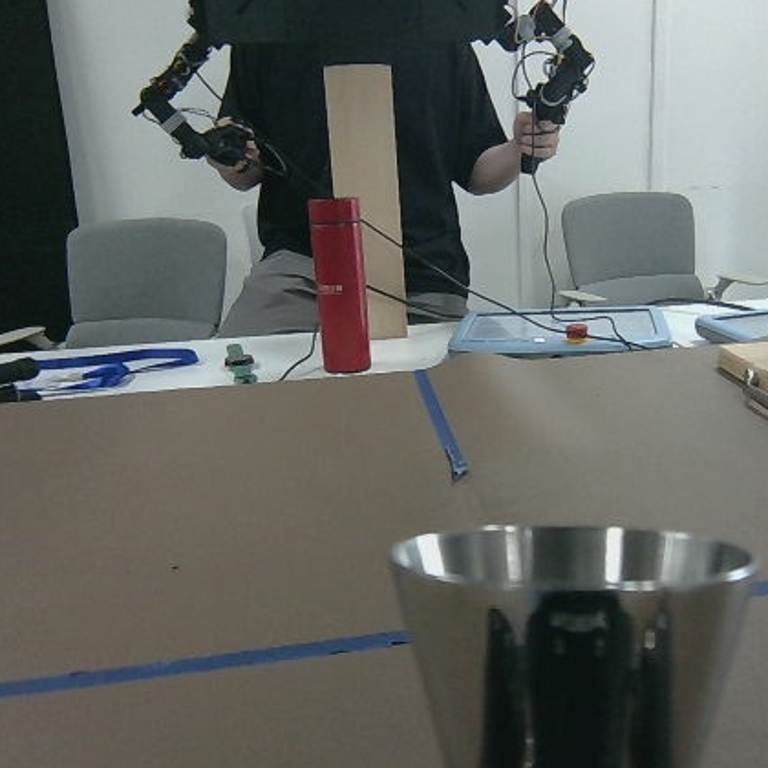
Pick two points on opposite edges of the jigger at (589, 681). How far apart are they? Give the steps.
Actual span ≈ 7.0 cm
Opposite edges: (423, 681), (721, 681)
Apparent span = 721 - 423 = 298 px
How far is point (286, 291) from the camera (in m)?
1.53
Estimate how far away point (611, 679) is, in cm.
18.1
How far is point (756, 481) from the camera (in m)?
0.46
